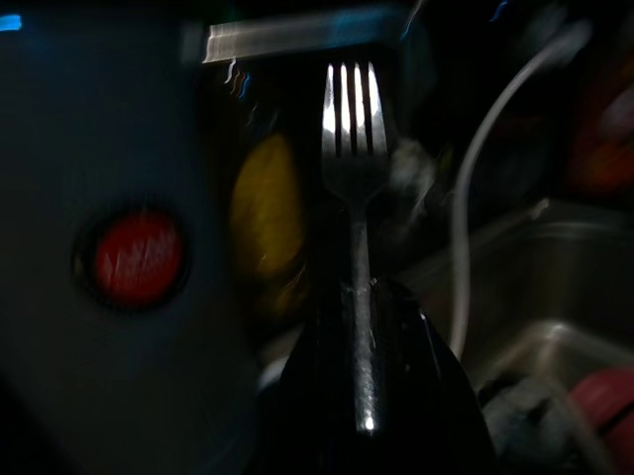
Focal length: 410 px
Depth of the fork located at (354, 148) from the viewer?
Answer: It's about 12.9 centimetres away.
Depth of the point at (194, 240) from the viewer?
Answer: It's about 17.0 centimetres away.
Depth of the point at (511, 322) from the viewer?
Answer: It's about 57.5 centimetres away.
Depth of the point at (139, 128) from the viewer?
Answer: It's about 14.4 centimetres away.
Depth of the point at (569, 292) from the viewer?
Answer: It's about 57.1 centimetres away.
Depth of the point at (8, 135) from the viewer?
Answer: It's about 12.0 centimetres away.
